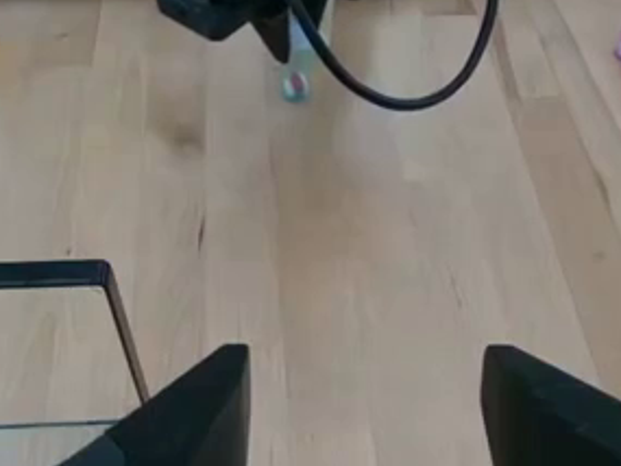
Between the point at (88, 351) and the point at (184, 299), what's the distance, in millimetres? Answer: 67 millimetres
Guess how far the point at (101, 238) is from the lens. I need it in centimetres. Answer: 47.9 centimetres
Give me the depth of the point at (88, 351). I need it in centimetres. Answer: 42.7 centimetres
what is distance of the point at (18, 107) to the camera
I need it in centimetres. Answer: 55.3 centimetres
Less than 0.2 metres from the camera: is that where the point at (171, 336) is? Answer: no
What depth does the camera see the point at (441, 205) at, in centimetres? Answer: 50.4 centimetres
